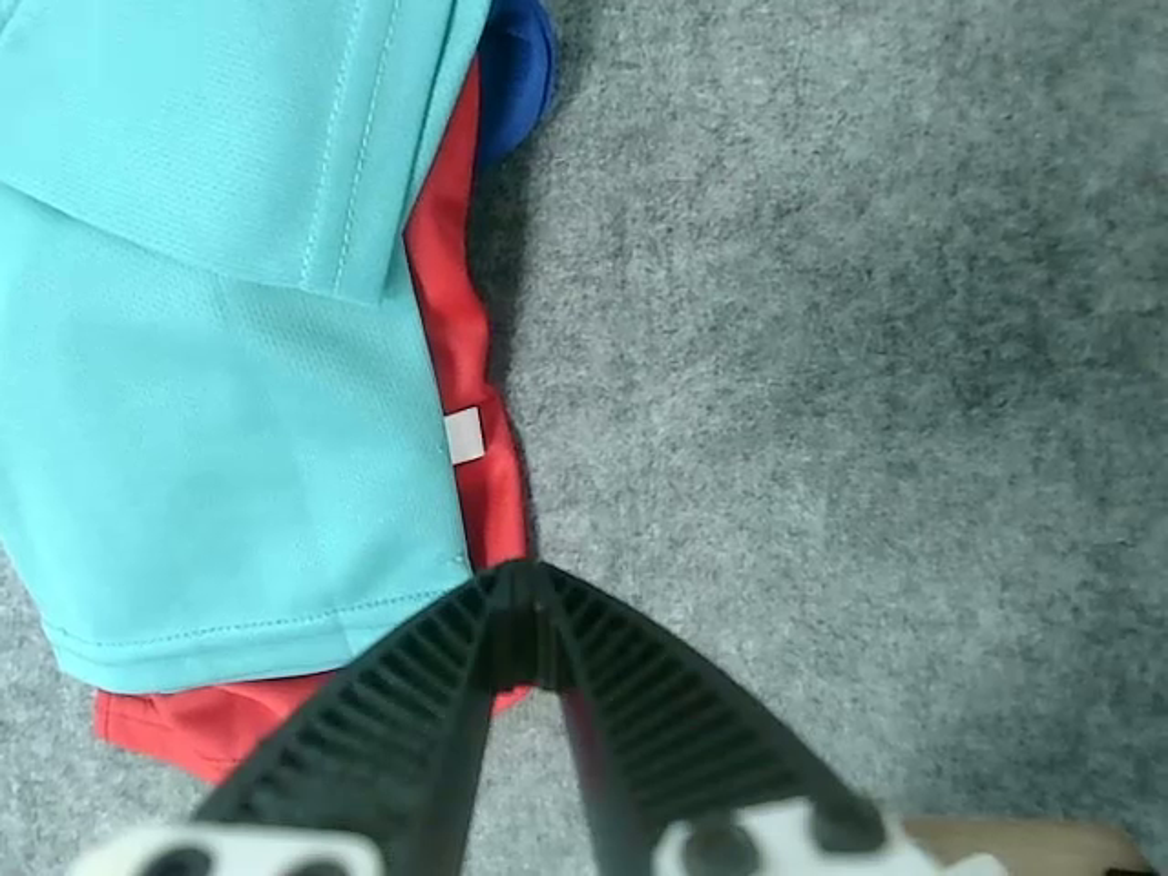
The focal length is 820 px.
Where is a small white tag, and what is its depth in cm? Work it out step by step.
Position in the image: (464, 429)
Edge pixels: (460, 412), (469, 460)
Size in the image = √((469 - 460)² + (460 - 412)²) = 49 px
True size ≈ 1.3 cm
Distance from the camera = focal length · true size / size in the image = 820 · 1.3 / 49 = 21.8 cm
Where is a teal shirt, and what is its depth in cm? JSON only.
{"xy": [229, 500], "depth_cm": 20.3}
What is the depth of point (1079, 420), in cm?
19.3
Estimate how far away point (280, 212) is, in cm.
16.9
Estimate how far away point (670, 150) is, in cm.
21.4
